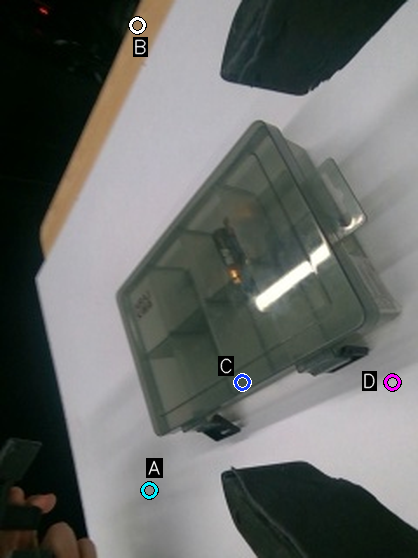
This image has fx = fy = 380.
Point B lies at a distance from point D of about 47.1cm.
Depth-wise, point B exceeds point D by 25.8cm.
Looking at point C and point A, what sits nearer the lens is point C.
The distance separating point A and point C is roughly 23.2cm.
